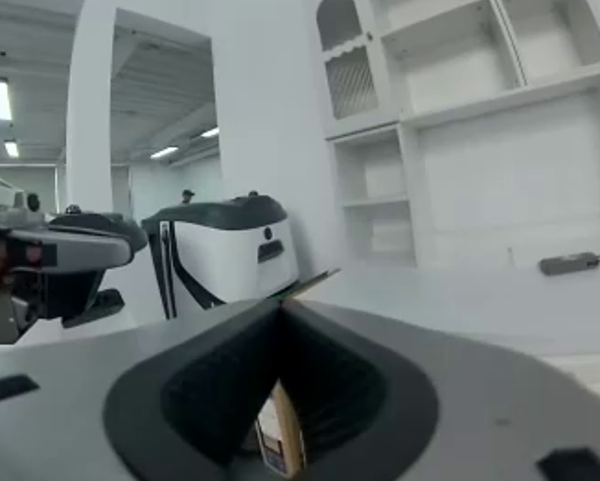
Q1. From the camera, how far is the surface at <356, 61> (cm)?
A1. 86.0

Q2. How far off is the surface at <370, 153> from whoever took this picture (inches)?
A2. 46.9

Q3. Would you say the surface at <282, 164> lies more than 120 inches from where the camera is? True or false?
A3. False.

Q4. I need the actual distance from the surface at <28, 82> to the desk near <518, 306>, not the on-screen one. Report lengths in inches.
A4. 164.0

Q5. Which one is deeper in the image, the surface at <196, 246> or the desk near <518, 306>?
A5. surface at <196, 246>

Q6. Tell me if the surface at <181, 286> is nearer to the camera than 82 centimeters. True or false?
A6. False.

